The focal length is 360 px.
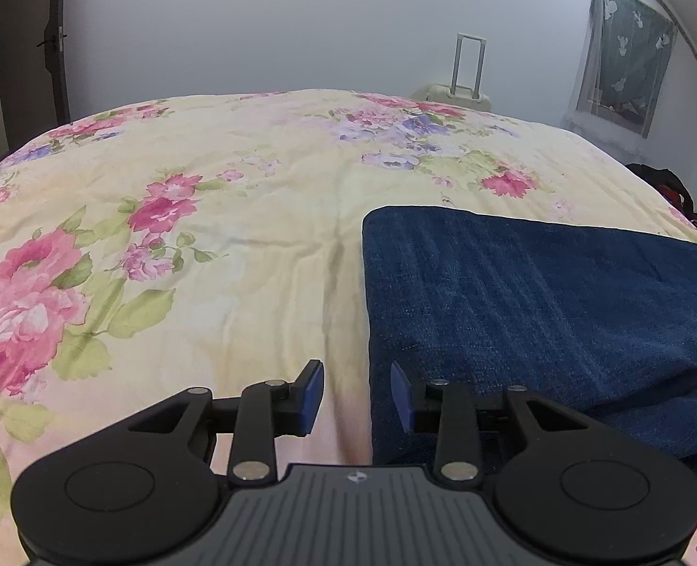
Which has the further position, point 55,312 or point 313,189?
point 313,189

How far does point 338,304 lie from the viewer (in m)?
0.24

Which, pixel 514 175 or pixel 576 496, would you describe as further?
pixel 514 175

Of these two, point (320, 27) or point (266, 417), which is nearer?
point (266, 417)

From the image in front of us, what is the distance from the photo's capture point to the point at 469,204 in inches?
14.76

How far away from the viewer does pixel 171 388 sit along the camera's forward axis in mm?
179

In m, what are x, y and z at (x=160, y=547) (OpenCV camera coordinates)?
(-0.029, 0.040, 0.037)

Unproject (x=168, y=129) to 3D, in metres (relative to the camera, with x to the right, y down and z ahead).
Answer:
(-0.341, -0.289, 0.559)

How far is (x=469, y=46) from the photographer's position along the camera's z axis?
1475 mm

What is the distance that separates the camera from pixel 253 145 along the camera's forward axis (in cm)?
47.6

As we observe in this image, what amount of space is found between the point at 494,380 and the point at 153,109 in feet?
3.05

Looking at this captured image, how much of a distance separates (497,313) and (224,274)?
0.20 meters

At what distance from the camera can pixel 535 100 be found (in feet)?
5.78

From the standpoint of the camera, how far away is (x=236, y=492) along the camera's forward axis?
0.176 feet

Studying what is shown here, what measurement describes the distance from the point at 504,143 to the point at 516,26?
5.437 feet

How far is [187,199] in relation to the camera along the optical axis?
1.116 feet

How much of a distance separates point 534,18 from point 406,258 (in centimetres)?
218.9

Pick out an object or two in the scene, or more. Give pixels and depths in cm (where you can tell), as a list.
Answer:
- grey curtain (626, 57)
- floral bedspread (212, 251): 27.7 cm
- dark door (32, 62)
- cream suitcase (455, 93): 163.6 cm
